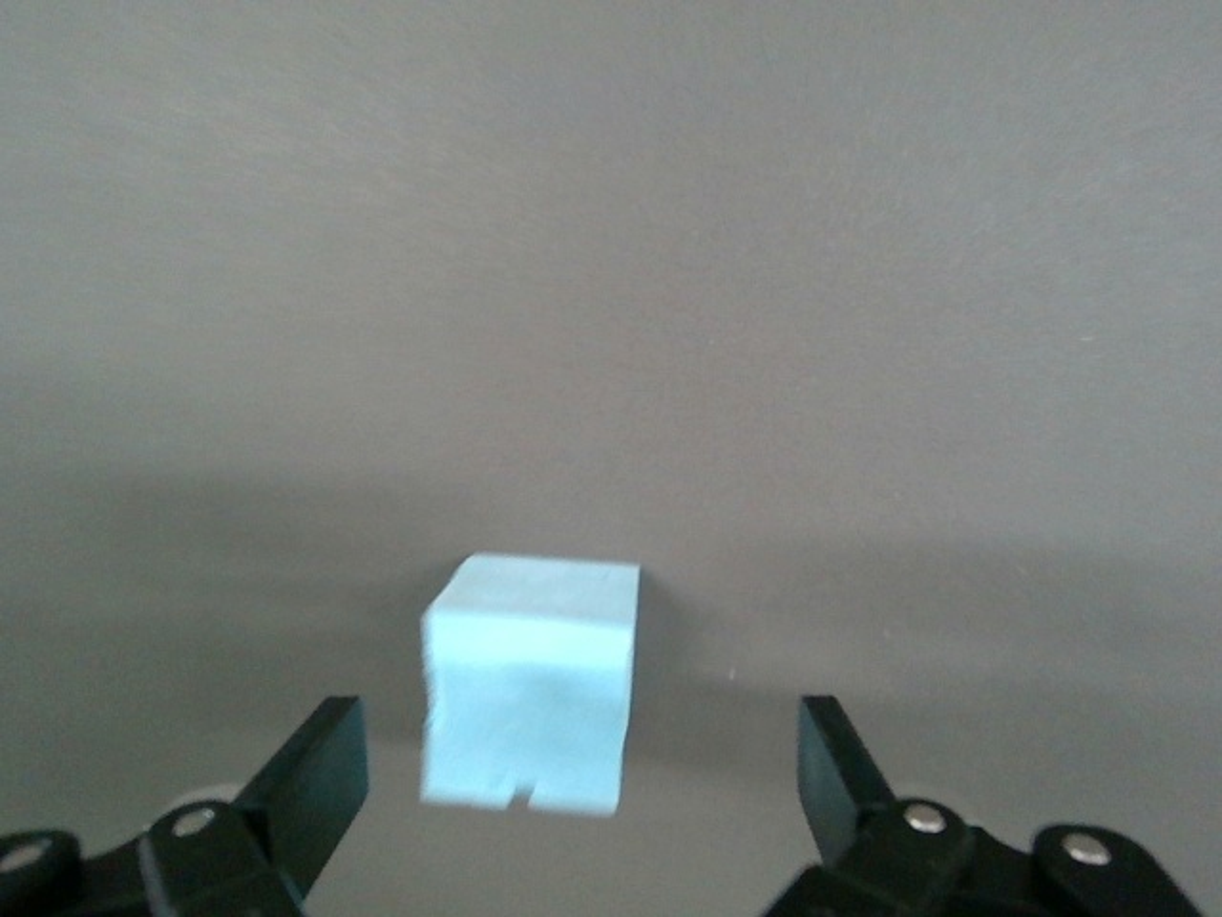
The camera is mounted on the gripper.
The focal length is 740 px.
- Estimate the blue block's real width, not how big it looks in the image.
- approx. 62 mm
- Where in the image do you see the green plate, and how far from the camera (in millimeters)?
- not in the image
